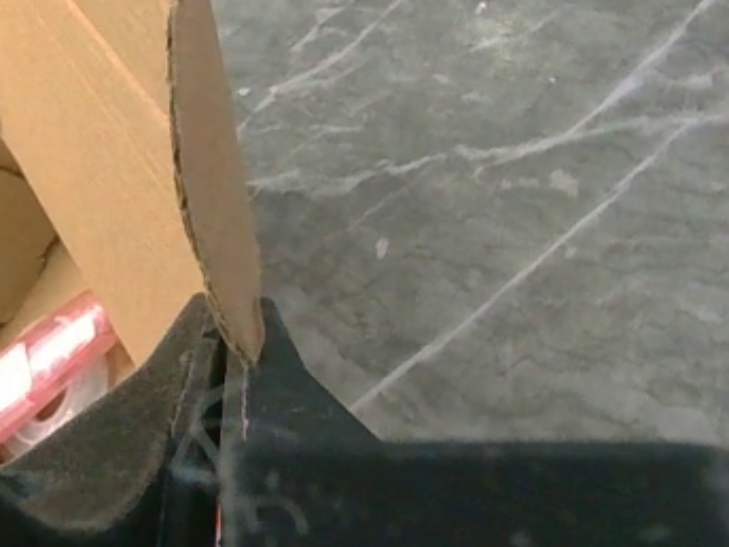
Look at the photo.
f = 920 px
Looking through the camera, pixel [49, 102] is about 22 centimetres away.
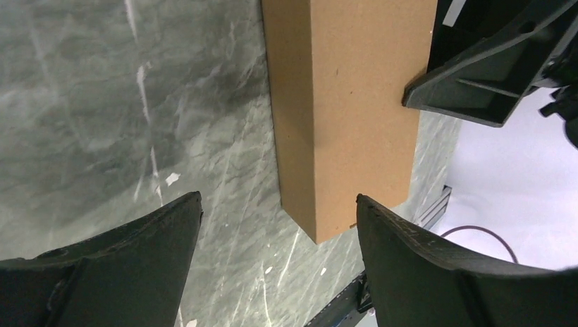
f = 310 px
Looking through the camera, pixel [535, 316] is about 4 centimetres away.
